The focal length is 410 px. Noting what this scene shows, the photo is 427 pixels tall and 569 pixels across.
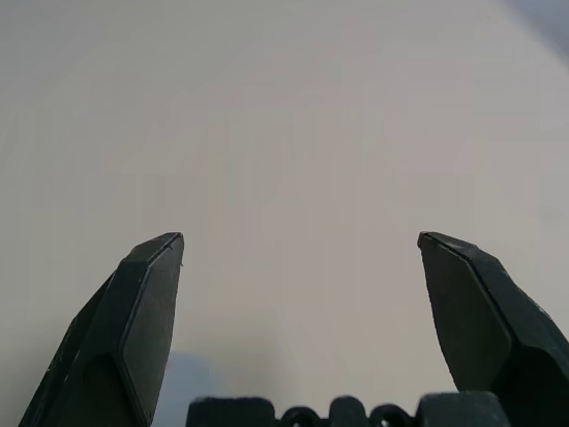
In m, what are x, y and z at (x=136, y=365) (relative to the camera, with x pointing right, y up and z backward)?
(-0.032, -0.033, -0.087)

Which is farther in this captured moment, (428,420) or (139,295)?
(139,295)

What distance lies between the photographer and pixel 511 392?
8.4cm

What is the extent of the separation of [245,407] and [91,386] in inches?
1.40

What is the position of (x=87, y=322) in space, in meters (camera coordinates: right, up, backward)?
(-0.043, -0.024, -0.085)

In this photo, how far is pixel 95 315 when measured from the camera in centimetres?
8.7

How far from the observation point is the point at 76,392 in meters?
0.072

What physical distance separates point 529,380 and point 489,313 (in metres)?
0.014

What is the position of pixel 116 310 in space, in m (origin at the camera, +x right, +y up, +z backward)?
(-0.037, -0.021, -0.088)

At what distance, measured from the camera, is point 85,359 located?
0.077 m

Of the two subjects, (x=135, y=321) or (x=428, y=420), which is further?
(x=135, y=321)

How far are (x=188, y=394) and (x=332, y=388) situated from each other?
7.5 centimetres

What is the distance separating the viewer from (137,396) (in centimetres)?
8.6

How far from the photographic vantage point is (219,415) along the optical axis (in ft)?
0.198

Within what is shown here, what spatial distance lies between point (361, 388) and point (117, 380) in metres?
0.158

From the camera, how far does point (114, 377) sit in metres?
0.083

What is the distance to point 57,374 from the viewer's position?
7.4cm

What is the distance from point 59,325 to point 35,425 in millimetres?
192

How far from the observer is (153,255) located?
108 mm
